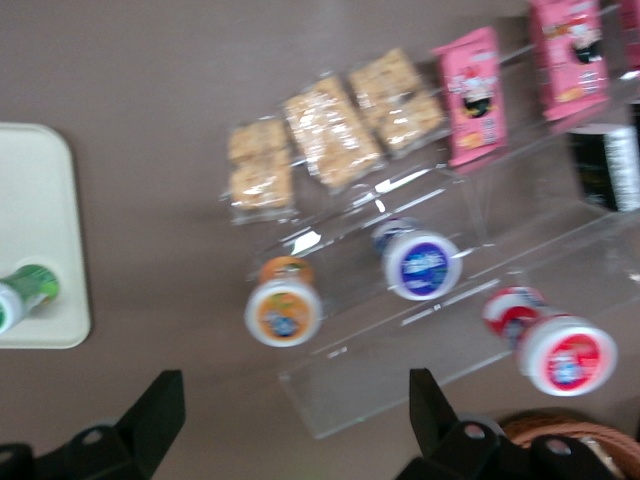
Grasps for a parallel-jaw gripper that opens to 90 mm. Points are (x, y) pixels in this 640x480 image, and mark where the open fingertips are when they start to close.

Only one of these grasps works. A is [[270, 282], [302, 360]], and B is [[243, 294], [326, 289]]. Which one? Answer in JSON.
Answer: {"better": "B", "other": "finger_hits_object"}

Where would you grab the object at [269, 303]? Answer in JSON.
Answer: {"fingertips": [[240, 297], [330, 305]]}

